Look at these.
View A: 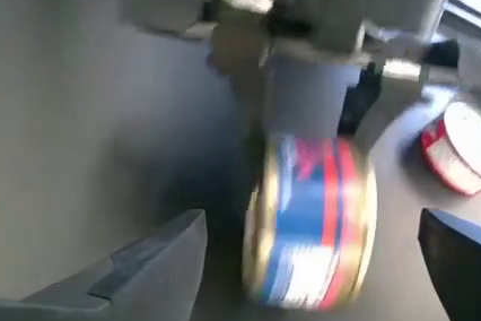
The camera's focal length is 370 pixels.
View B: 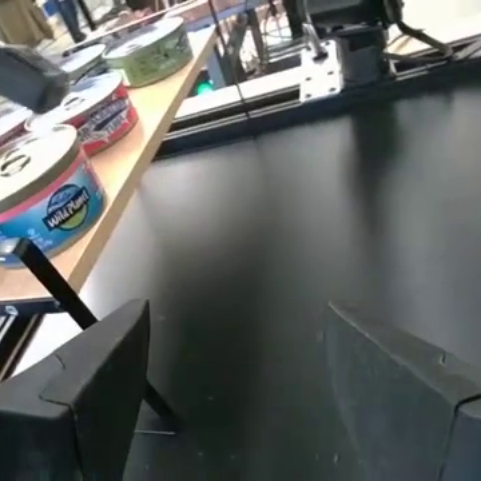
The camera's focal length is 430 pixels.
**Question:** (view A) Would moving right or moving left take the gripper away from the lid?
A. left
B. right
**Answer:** A

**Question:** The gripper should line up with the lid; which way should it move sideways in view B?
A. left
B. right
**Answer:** A

